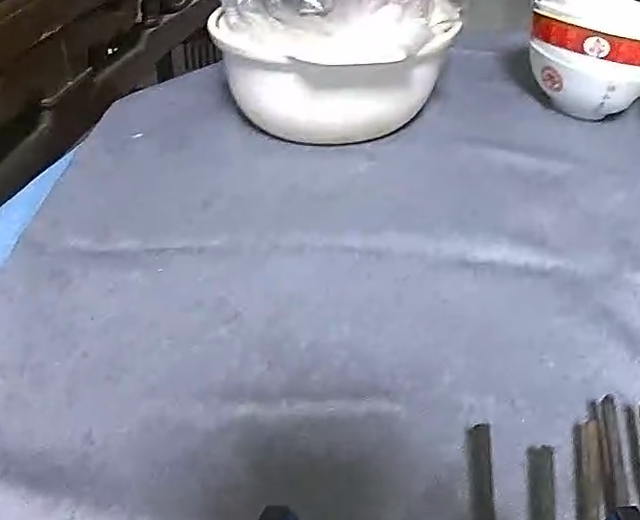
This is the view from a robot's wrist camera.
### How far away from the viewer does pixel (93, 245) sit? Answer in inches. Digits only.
13.5

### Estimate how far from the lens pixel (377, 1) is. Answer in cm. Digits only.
35.4

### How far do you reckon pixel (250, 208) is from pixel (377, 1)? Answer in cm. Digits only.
15.5

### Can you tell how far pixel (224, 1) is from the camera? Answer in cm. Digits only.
37.3

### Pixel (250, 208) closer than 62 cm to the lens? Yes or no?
Yes

